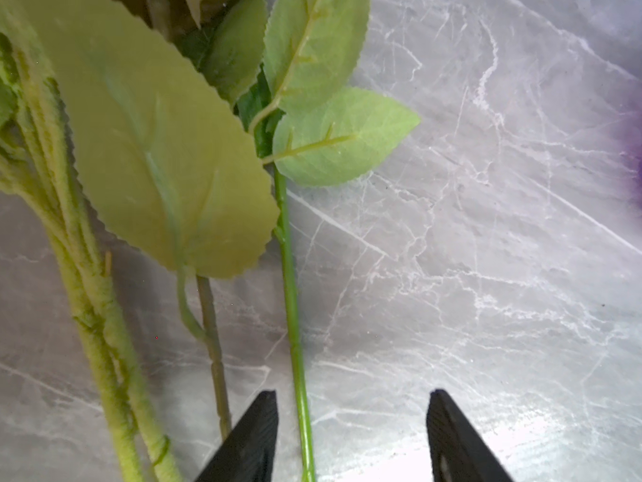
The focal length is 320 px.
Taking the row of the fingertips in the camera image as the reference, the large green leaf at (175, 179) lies above it.
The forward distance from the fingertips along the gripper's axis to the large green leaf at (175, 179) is 0.036 m.
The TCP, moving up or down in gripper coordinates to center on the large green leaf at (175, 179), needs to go 0.054 m up.
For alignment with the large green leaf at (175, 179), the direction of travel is left.
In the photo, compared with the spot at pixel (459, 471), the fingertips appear higher.
